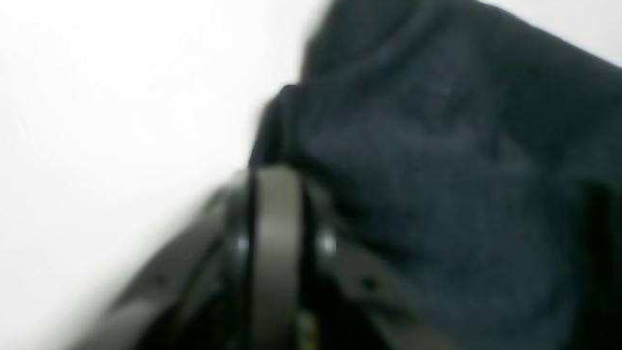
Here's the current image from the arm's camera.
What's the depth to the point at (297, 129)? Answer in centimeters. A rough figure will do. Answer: ~13 centimeters
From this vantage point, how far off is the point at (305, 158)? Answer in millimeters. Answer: ~125 millimeters
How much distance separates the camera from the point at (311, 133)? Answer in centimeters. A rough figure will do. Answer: ~13 centimeters
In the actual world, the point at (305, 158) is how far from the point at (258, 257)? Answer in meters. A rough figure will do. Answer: ~0.04 meters
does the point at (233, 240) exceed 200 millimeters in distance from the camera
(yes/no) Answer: no
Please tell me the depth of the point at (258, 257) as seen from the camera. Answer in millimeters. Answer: ~97 millimeters
